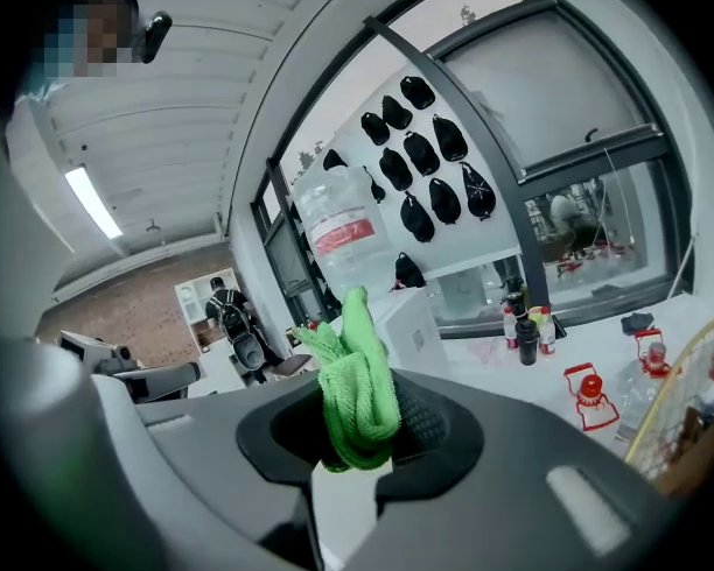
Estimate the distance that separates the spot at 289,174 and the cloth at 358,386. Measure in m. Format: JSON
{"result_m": 2.144}

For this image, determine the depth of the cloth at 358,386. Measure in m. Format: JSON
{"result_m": 0.081}

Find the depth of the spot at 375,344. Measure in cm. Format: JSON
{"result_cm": 9.6}

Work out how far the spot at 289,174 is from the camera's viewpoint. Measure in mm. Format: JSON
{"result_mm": 1654}

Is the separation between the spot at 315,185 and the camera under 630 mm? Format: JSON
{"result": true}

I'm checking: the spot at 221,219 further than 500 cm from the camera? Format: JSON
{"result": false}

